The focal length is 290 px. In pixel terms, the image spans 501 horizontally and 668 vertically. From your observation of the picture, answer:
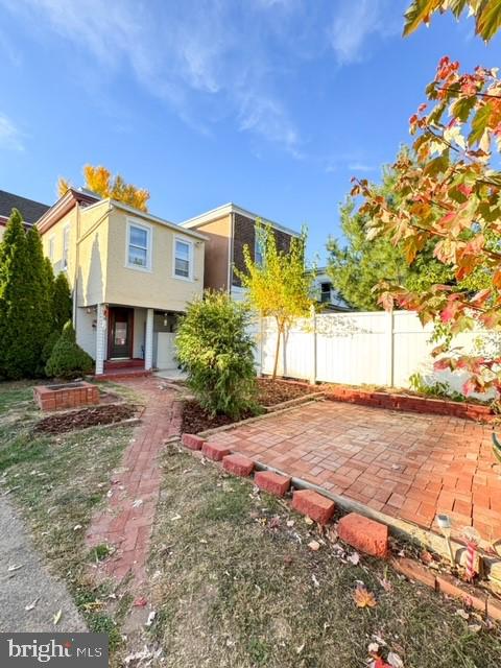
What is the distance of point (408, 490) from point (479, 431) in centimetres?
271

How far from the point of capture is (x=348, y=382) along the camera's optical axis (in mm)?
7492

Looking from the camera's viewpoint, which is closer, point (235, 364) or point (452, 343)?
point (235, 364)

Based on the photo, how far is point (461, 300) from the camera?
155 cm

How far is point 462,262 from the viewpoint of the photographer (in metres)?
1.34

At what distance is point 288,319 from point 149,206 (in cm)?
1674

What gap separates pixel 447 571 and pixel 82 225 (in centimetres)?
1330

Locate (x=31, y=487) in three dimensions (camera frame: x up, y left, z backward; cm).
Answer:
(-160, 227, -299)

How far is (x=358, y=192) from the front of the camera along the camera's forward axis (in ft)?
6.81

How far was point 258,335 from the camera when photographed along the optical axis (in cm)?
905

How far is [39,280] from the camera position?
986cm

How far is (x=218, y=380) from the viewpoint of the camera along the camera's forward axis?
475 cm

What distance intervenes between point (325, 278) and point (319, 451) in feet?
56.2

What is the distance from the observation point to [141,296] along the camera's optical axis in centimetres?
1070

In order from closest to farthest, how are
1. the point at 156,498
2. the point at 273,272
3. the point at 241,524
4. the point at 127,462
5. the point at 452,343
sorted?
1. the point at 241,524
2. the point at 156,498
3. the point at 127,462
4. the point at 452,343
5. the point at 273,272

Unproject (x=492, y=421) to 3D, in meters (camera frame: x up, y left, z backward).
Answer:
(-1.45, -4.02, -4.78)

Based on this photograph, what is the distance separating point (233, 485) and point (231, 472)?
0.26m

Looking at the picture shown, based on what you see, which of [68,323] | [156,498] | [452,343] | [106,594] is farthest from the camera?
[68,323]

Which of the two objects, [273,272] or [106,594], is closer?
[106,594]

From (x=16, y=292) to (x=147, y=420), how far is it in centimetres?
766

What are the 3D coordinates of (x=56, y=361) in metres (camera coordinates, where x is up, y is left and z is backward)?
(-0.86, 6.00, -8.91)

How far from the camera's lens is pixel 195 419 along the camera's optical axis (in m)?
4.92

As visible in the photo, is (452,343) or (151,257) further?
(151,257)
